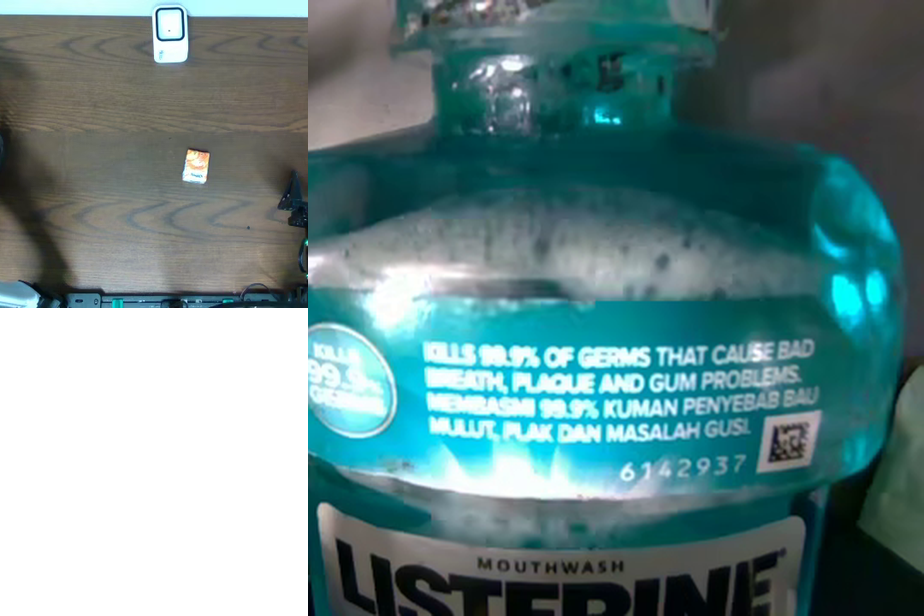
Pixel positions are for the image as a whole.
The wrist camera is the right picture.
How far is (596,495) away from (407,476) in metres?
0.018

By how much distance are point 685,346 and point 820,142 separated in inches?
1.87

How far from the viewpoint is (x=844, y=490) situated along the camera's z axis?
0.321 feet

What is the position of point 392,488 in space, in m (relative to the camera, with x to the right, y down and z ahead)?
(-0.021, 0.017, 0.051)

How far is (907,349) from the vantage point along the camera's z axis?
0.299ft

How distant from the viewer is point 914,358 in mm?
92

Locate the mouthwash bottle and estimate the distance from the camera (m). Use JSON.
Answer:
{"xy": [575, 342], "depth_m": 0.046}

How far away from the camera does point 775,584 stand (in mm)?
63

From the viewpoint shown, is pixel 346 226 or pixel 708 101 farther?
pixel 708 101

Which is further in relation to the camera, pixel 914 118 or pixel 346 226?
pixel 914 118

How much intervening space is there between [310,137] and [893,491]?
104mm

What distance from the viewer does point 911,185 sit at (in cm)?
8.4

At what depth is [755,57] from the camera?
0.077m

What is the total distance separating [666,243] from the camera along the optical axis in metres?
0.048

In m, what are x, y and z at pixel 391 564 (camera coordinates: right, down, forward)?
(-0.023, 0.026, 0.054)

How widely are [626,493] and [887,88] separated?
65 mm

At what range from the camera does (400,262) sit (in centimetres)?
4.6
